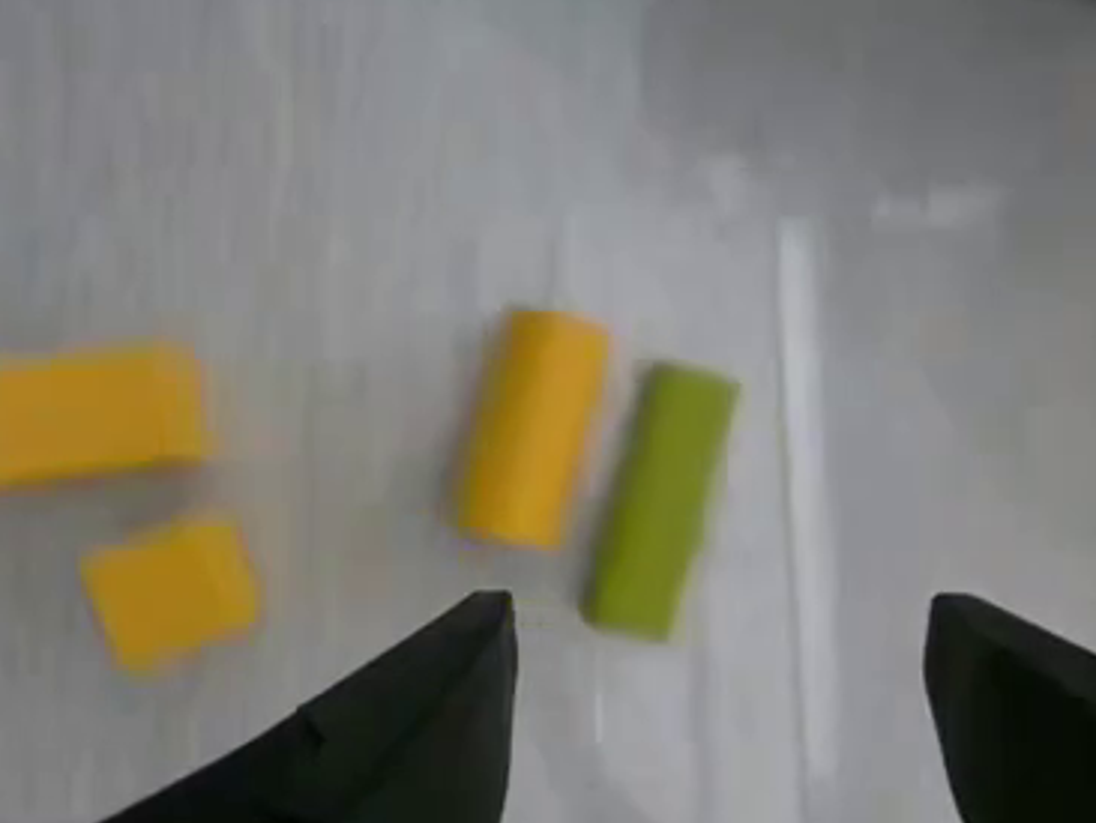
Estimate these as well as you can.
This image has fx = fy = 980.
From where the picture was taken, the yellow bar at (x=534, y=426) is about 25cm away.
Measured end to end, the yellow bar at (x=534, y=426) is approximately 6cm.
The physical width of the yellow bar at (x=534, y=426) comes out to 3cm.
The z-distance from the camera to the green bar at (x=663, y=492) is 27cm.
